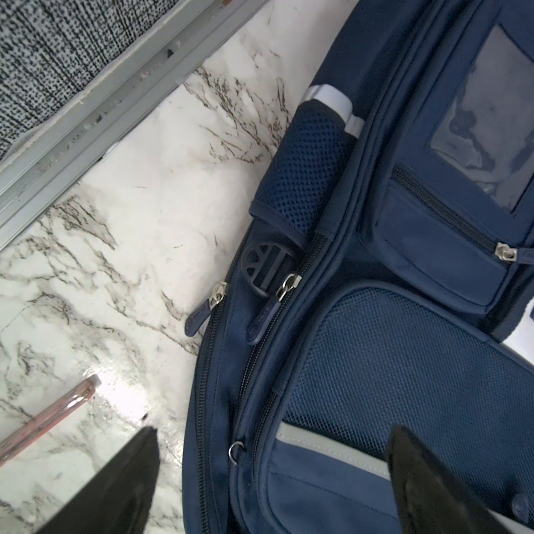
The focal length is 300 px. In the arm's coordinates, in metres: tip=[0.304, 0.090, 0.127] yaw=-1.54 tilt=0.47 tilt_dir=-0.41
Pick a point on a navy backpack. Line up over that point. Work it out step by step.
Navy backpack: at (434, 300)
Where the gripper would land: (233, 348)
Offset right in the picture ≈ 0.126 m
Offset up in the picture ≈ 0.026 m
Picture right, in the arm's axes = (cos(yaw), sin(yaw)) = (cos(-1.54), sin(-1.54)) = (0.031, -1.000)
Picture up, in the arm's axes = (-sin(yaw), cos(yaw)) = (1.000, 0.031)
Move = offset right × picture right + offset up × picture up = 0.126 × (0.031, -1.000) + 0.026 × (1.000, 0.031) = (0.030, -0.125) m
New position = tip + move = (0.304, 0.090) + (0.030, -0.125) = (0.334, -0.035) m
Length of the move = √(0.030² + (-0.125)²) = 0.129 m
Lined up to begin with (within 0.02 m)? 0.129 ≥ 0.02, so no
